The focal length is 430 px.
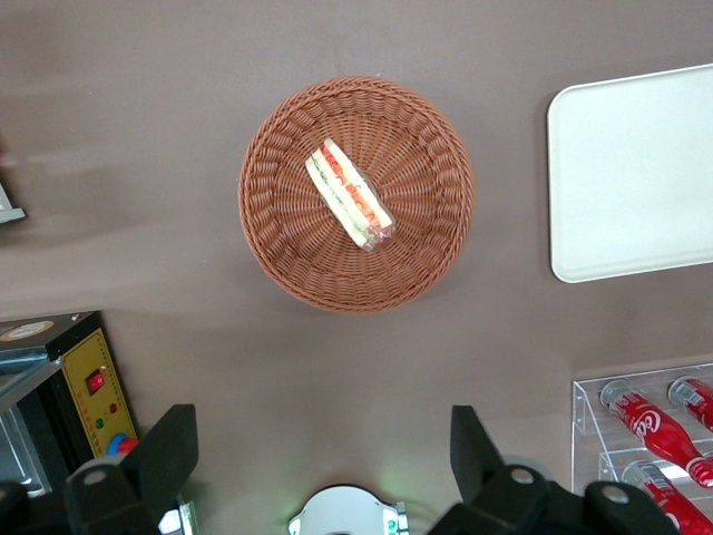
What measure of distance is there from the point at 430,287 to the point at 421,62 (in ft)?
0.93

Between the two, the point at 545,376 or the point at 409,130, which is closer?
the point at 409,130

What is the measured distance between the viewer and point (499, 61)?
54.3 cm

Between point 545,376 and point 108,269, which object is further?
point 545,376

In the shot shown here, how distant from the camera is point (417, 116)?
1.696ft

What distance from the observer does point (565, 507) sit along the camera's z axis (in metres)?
0.10

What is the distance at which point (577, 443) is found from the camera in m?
0.71

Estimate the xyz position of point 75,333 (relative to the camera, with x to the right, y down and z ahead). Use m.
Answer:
(-0.379, 0.081, 0.572)

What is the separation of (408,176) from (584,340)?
0.37 meters

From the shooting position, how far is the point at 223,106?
55.3cm

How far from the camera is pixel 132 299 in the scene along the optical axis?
0.63 meters

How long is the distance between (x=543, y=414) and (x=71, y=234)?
2.486ft

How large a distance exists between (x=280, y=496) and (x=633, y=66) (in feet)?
2.71

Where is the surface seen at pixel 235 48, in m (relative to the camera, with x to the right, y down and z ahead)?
(-0.154, -0.280, 0.534)

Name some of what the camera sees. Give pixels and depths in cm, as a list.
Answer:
- yellow panel [95,390]: 60.0 cm
- cream tray [635,167]: 58.0 cm
- sandwich [348,195]: 49.5 cm
- round reddish-brown basket [269,223]: 57.0 cm

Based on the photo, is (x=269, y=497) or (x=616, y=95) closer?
(x=616, y=95)

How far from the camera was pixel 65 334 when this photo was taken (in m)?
0.55

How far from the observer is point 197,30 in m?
0.53
